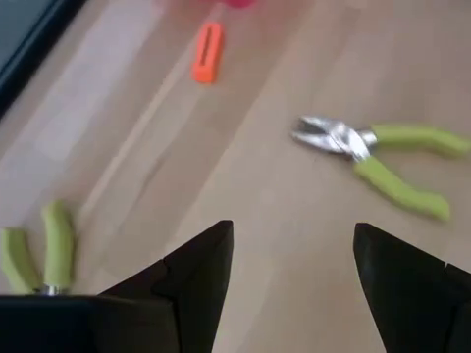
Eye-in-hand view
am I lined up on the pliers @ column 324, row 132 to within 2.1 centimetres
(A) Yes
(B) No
(B)

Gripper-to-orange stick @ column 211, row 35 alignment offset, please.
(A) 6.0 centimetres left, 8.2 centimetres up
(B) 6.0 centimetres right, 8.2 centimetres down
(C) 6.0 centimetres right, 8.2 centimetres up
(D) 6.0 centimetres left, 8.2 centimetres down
(A)

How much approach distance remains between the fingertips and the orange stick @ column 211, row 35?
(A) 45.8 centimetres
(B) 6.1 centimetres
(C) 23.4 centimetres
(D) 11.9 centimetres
(C)

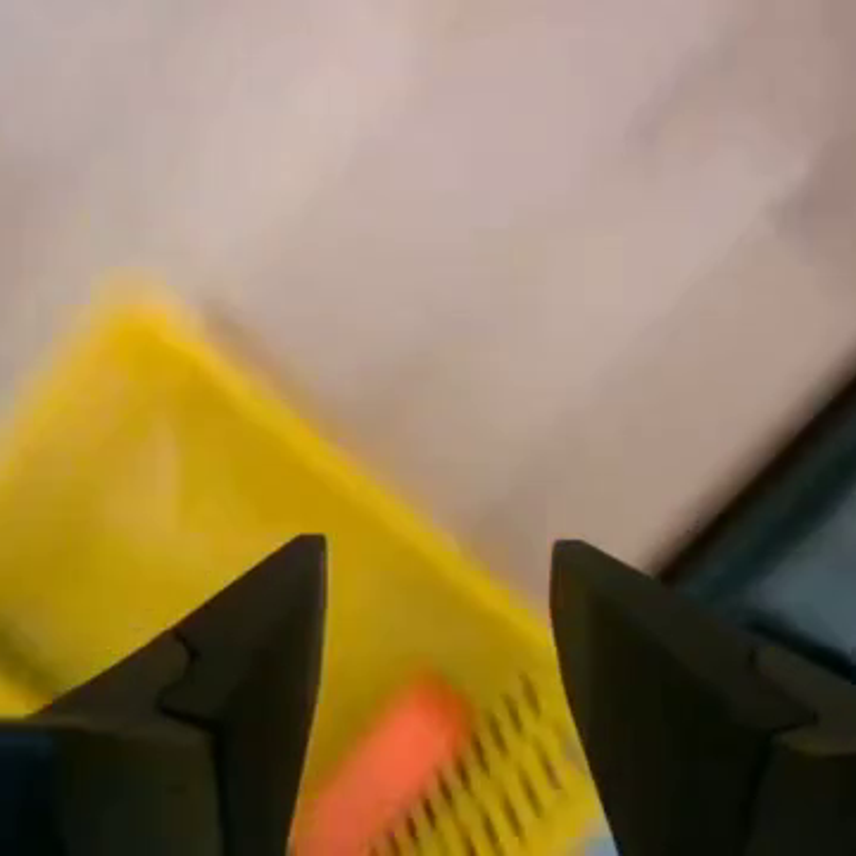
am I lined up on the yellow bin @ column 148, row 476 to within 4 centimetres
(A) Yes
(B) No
(B)

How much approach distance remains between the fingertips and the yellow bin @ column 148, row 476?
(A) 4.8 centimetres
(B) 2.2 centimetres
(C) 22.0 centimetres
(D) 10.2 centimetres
(D)

